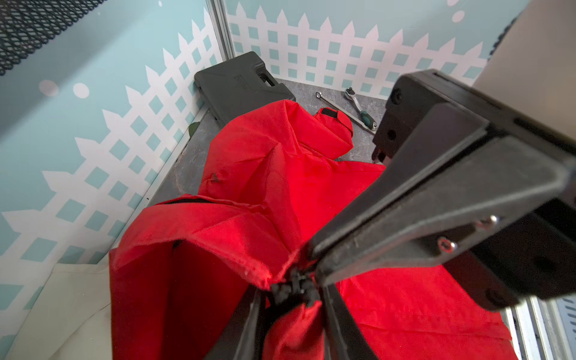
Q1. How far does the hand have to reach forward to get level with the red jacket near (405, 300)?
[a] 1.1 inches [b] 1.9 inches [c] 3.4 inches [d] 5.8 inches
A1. d

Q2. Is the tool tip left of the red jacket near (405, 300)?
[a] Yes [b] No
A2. a

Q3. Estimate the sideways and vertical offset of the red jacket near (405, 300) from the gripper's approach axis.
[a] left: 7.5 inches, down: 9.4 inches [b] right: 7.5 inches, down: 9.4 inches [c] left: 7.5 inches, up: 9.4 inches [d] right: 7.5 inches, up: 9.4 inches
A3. b

